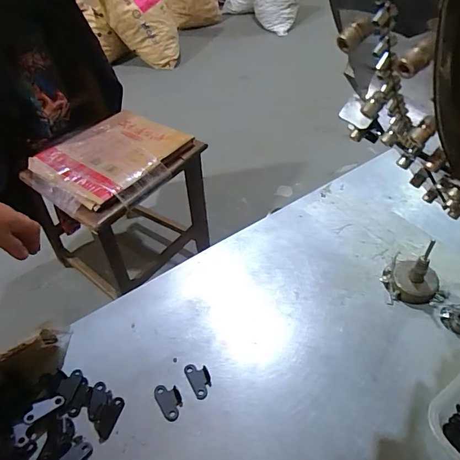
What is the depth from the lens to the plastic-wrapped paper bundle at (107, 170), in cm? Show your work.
Edge pixels: (55, 205), (191, 135)
Real size across the view ≈ 41.5 cm
Size in the image = √((191 - 55)² + (205 - 135)²) = 153 px
Focal length ≈ 390 px
Distance from the camera = focal length · real size / size in the image = 390 · 41.5 / 153 = 105.8 cm
